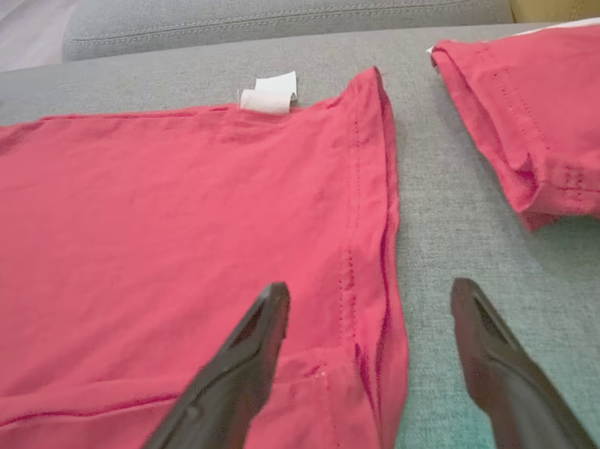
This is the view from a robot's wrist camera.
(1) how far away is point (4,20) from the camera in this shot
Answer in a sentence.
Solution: Looking through the camera, point (4,20) is about 1.736 m away.
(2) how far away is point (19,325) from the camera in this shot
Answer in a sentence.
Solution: Looking through the camera, point (19,325) is about 0.163 m away.
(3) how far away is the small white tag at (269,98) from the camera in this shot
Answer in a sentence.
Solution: Looking through the camera, the small white tag at (269,98) is about 0.224 m away.
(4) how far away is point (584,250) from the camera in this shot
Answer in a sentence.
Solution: Looking through the camera, point (584,250) is about 0.139 m away.
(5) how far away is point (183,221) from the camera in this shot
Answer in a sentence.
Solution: Looking through the camera, point (183,221) is about 0.183 m away.
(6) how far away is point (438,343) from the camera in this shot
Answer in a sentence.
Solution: Looking through the camera, point (438,343) is about 0.127 m away.
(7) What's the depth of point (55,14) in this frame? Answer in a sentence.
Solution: Point (55,14) lies at roughly 1.682 m from the camera.
